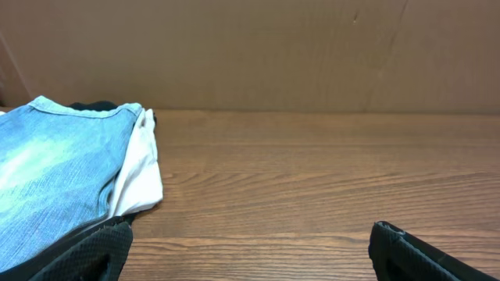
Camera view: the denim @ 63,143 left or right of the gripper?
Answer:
For the denim @ 63,143, it's left.
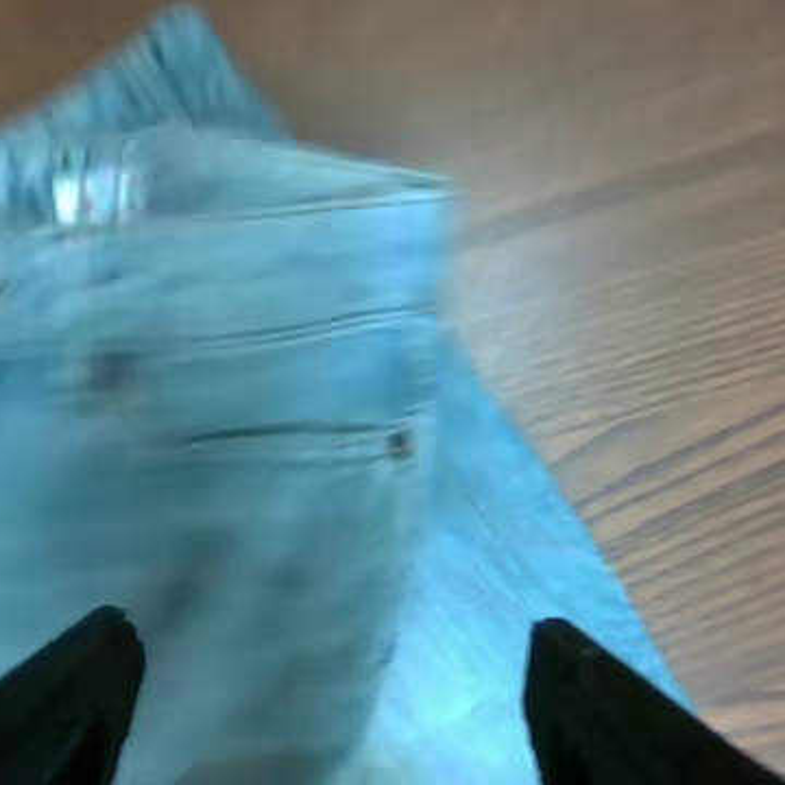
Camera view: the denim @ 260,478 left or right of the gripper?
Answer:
For the denim @ 260,478, it's left.
